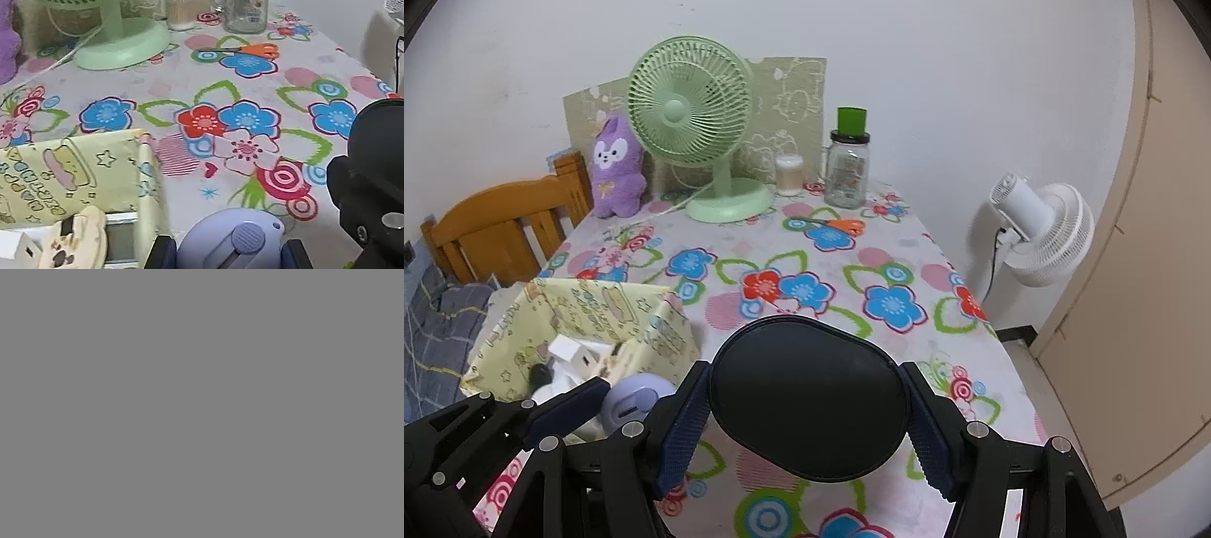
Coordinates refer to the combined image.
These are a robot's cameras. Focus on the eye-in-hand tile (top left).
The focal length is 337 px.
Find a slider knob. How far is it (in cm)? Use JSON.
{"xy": [248, 238], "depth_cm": 12.1}
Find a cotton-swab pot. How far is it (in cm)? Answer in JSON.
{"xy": [181, 7], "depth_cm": 55.9}
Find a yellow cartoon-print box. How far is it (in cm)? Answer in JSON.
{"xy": [41, 168], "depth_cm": 22.8}
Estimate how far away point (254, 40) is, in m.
0.548
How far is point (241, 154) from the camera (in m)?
0.349
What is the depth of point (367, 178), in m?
0.099
